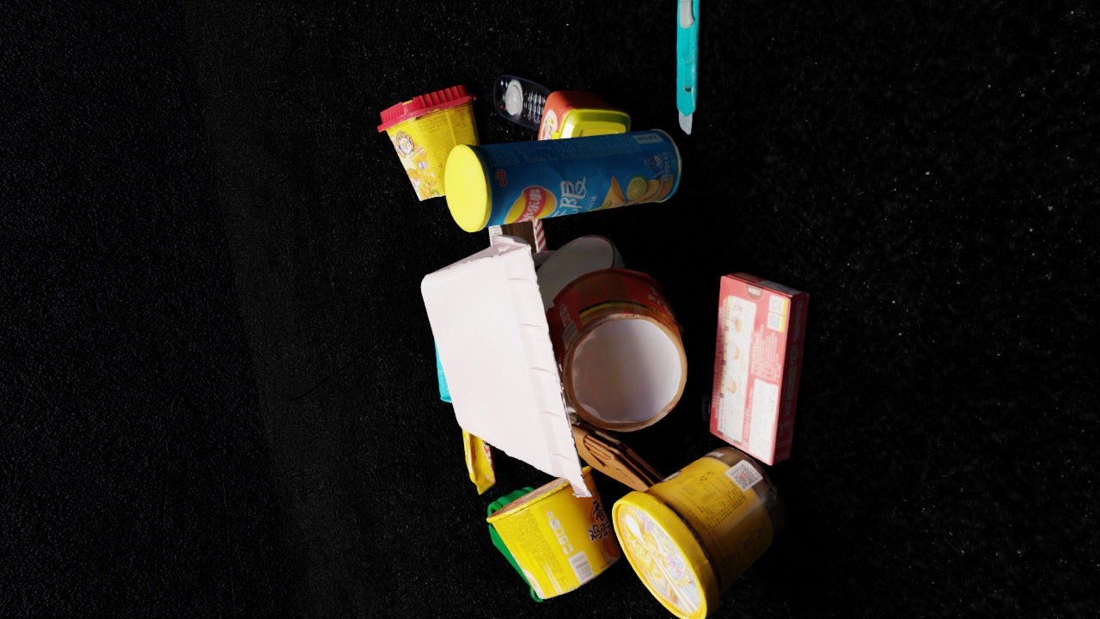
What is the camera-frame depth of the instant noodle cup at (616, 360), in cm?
71.8
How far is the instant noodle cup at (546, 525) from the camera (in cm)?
92.2
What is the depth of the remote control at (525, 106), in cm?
89.6
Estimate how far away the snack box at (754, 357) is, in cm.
67.6
